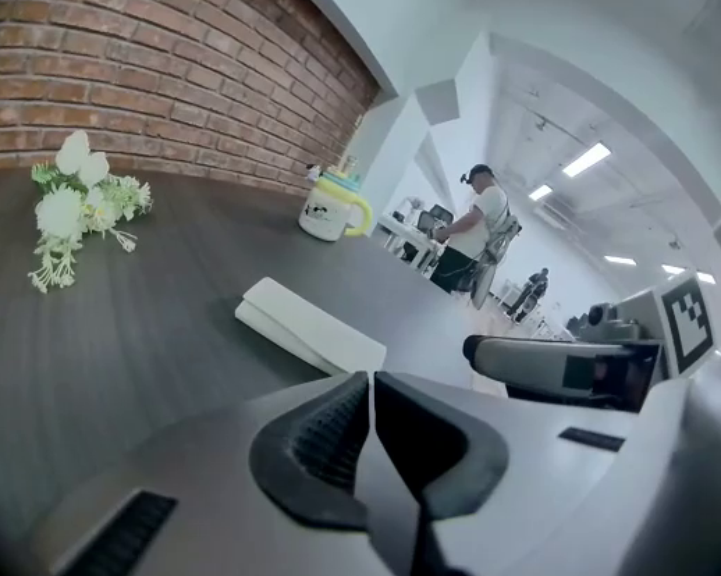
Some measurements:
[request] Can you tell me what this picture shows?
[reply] A robot gripper is over a dark tabletop with white flowers, a folded pale item and a mug beside a brick wall, with people in a bright workspace behind.
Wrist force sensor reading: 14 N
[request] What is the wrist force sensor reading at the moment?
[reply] 14 N
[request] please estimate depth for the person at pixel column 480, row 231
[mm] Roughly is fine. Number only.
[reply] 1455
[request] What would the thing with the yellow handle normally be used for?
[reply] Holding a drink
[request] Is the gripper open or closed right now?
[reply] The gripper looks closed.
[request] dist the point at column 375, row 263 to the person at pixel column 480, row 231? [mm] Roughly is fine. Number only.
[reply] 1316
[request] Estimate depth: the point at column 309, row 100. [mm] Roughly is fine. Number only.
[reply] 655
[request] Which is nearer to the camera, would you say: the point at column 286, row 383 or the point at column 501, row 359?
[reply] point at column 501, row 359
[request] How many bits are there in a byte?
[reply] Eight bits
